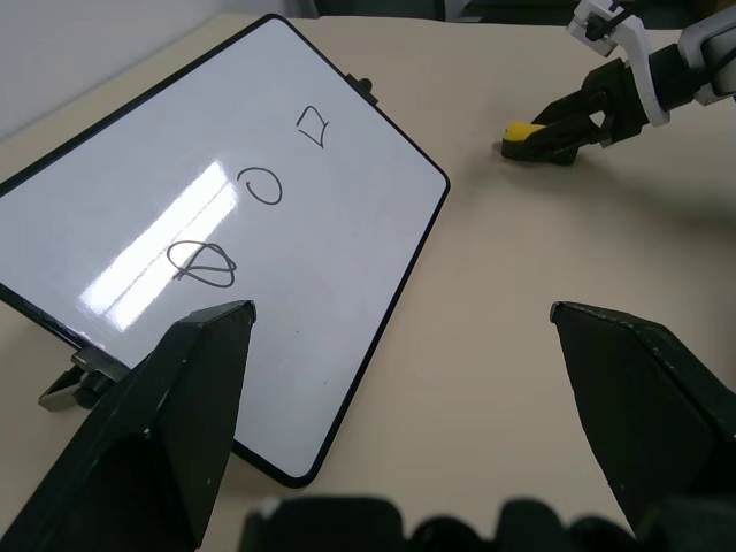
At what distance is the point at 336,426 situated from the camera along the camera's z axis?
9.52 inches

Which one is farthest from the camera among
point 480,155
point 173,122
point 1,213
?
point 480,155

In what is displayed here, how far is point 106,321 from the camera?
7.83 inches

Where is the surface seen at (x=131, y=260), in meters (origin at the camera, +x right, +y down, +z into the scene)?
(-0.112, -0.010, 0.214)

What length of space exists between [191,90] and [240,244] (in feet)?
0.330

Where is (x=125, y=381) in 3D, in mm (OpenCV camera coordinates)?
(-35, 15, 66)

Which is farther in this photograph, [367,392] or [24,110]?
[24,110]

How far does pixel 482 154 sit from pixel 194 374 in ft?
1.317

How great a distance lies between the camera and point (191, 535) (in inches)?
2.68

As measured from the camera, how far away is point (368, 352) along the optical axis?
0.271 meters

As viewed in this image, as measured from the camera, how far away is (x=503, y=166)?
1.348ft

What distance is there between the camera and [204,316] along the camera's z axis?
0.282 ft

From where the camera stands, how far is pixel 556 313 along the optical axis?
105mm

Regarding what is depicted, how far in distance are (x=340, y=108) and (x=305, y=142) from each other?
0.052 m

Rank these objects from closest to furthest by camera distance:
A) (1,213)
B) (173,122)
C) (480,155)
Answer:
(1,213), (173,122), (480,155)

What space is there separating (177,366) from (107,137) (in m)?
0.210

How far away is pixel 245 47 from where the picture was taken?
0.300 metres

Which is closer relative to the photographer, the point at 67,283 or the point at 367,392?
the point at 67,283

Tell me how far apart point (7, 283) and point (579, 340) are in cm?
21.2

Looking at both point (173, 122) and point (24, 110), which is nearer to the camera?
point (173, 122)

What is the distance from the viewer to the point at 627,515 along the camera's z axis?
0.075 metres

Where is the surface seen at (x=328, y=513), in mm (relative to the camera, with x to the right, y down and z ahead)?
(-4, 26, 49)

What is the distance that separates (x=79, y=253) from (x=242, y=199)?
8.9 centimetres
